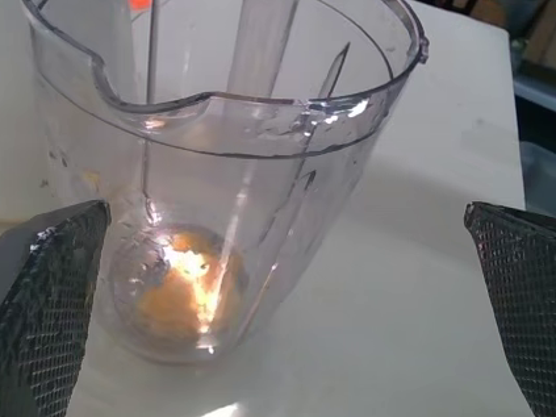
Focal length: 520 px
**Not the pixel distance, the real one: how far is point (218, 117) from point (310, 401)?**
It's about 19.4 cm.

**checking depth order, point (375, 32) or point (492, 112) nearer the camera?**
Point (375, 32), I think.

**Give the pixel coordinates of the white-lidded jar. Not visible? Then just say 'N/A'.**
N/A

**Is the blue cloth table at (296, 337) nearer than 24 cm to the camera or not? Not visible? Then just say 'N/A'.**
N/A

